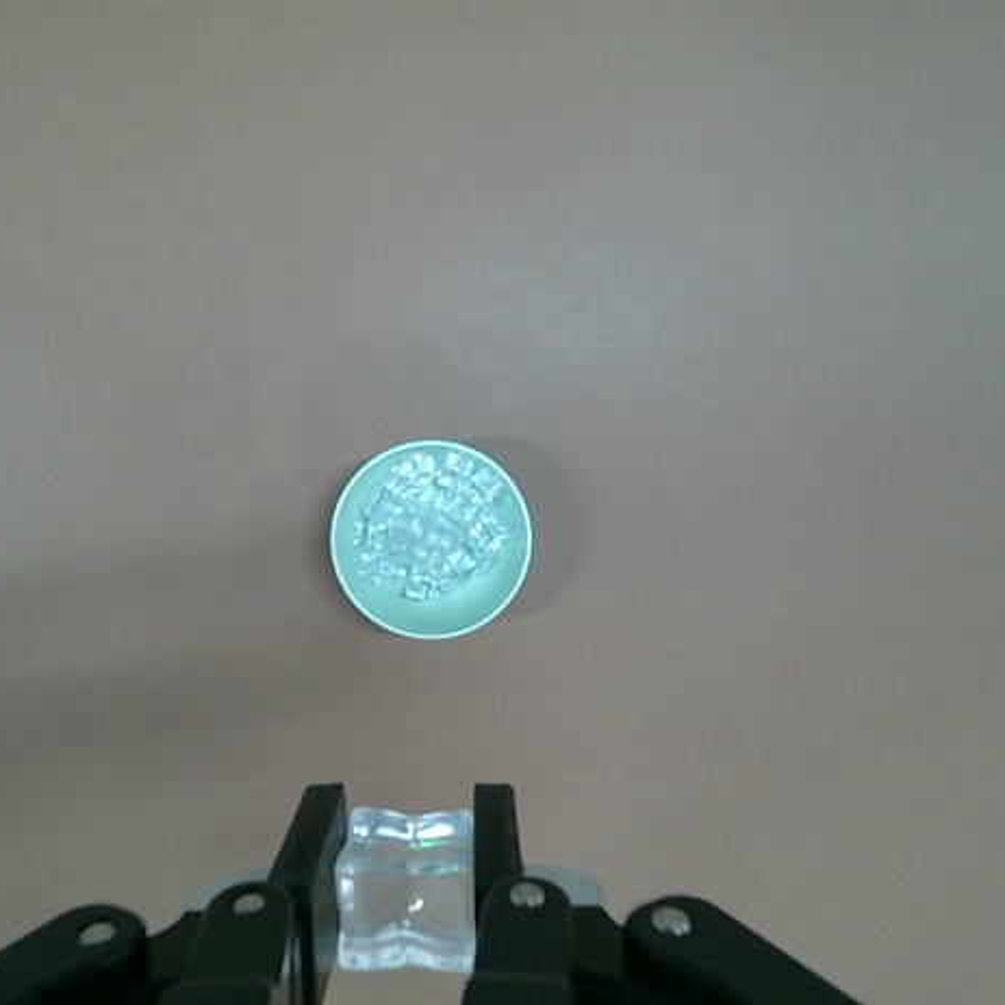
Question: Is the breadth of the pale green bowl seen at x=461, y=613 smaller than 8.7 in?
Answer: Yes.

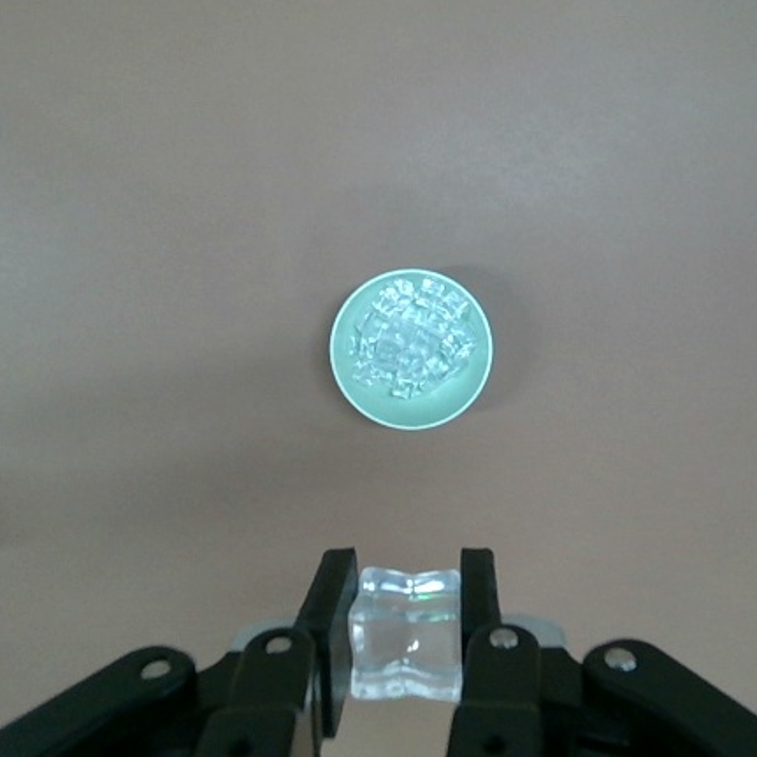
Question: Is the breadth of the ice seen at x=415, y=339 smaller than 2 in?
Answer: No.

